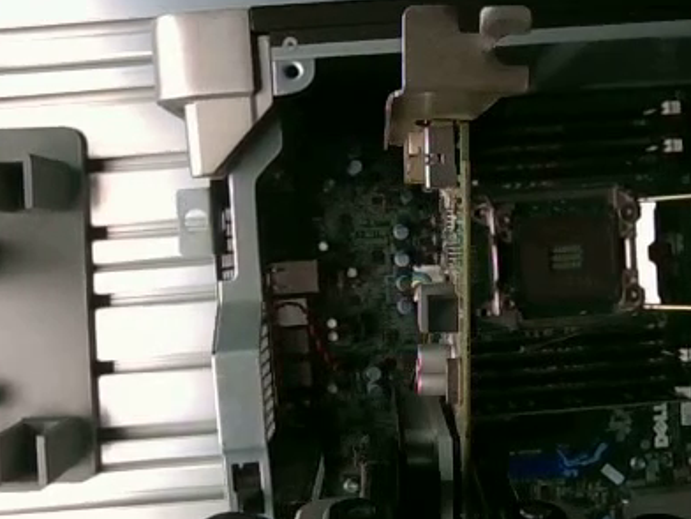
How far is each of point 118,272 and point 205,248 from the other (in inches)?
7.01

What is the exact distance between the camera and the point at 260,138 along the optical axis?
0.26 meters

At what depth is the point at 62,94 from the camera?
1.367 feet

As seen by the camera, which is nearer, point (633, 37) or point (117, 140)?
point (633, 37)

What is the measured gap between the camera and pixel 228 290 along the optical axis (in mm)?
260

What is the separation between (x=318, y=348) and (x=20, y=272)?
0.596ft

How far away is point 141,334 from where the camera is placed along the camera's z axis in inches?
16.46

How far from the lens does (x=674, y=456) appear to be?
386 millimetres

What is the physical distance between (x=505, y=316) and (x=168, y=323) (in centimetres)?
19.6

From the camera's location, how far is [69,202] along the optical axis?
0.41m

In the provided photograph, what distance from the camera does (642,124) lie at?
1.229ft

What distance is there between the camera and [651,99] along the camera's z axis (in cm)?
37.3

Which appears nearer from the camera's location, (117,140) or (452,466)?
(452,466)

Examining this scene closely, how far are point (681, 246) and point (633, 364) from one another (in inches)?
2.86

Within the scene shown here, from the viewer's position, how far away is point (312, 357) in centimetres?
38.5

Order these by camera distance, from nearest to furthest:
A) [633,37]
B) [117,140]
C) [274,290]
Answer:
[633,37]
[274,290]
[117,140]

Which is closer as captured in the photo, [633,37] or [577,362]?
[633,37]

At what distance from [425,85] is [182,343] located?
0.31m

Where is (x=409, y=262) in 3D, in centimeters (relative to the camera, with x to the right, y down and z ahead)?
(3.6, 0.1, 38.6)

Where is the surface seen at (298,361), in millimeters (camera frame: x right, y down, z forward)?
(-25, 55, 381)

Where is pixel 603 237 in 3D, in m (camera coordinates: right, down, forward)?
(0.145, -0.012, 0.381)

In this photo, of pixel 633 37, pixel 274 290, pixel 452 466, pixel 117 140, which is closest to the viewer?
pixel 452 466

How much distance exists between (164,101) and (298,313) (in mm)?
149
